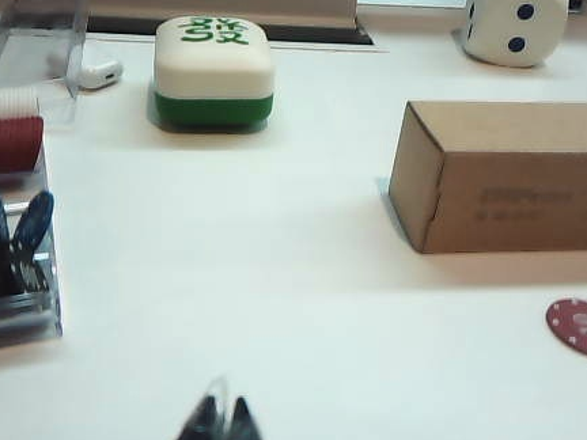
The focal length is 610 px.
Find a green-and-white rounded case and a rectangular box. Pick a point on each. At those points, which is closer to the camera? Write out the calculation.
Green-and-white rounded case: at (212, 72), depth: about 42.1 cm
Rectangular box: at (550, 175), depth: about 33.7 cm
Compare the depths: 33.7 < 42.1
Closer to the camera: rectangular box
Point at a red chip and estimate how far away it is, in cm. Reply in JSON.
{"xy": [583, 326], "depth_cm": 31.3}
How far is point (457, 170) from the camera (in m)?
0.326
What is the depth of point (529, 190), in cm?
34.0
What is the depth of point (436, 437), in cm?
25.3
